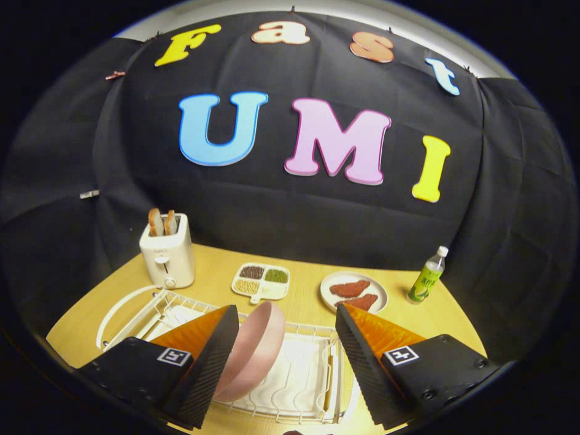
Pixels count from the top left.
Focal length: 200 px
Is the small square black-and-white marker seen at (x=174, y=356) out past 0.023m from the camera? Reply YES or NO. YES
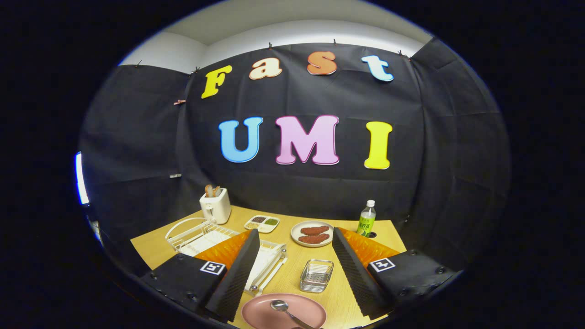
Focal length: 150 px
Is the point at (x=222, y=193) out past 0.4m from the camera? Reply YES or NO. YES
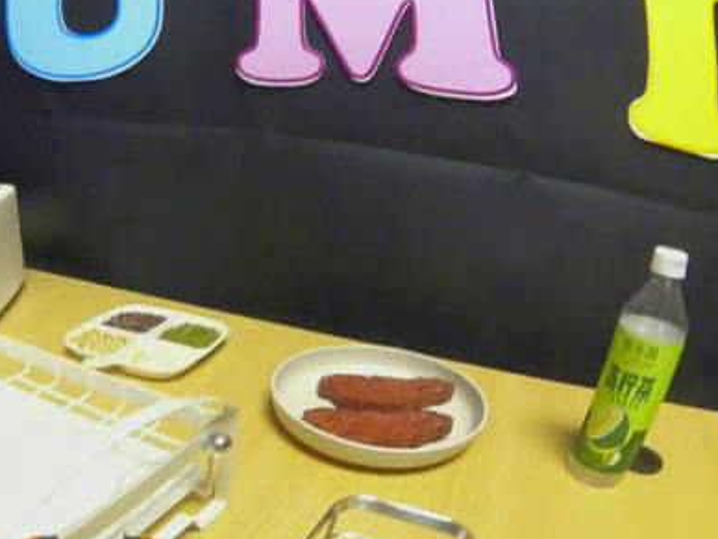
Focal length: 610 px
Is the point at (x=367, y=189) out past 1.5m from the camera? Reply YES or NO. NO
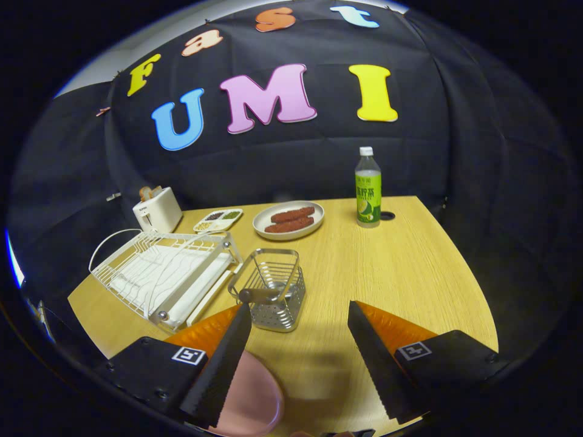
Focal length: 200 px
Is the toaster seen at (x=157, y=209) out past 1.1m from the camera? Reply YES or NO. NO
